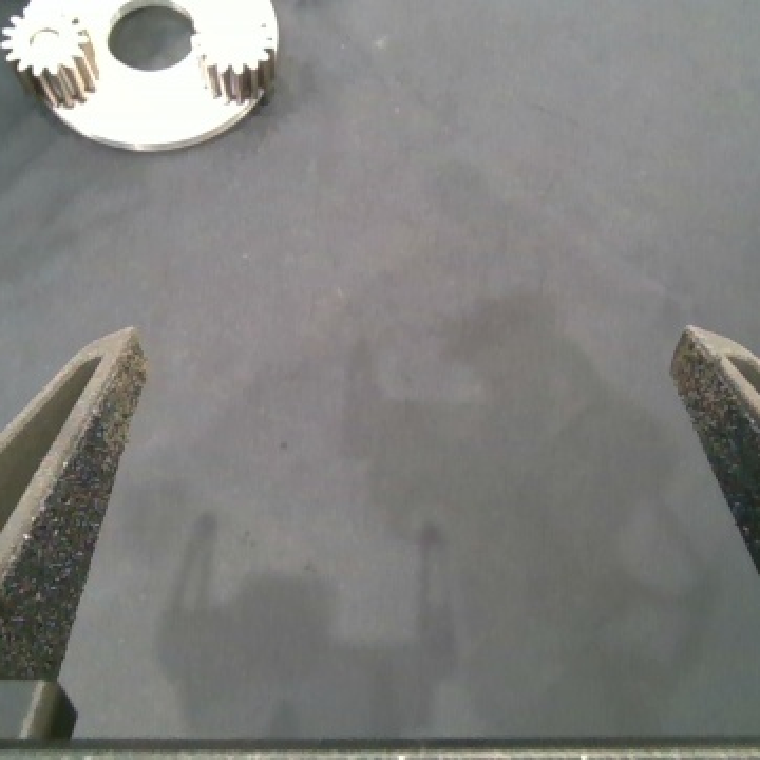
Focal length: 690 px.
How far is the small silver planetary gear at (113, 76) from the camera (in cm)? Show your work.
Real span ≈ 13.2 cm
Edge pixels: (20, 76), (273, 76)
Span in pixels = 273 - 20 = 253 px
Distance from the camera = focal length · real span / span in pixels = 690 · 13.2 / 253 = 36.0 cm
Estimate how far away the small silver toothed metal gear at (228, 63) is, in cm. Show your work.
Real span ≈ 3.8 cm
Edge pixels: (201, 63), (275, 63)
Span in pixels = 275 - 201 = 74 px
Distance from the camera = focal length · real span / span in pixels = 690 · 3.8 / 74 = 35.4 cm
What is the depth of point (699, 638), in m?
0.318
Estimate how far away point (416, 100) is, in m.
0.385
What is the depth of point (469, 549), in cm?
32.2
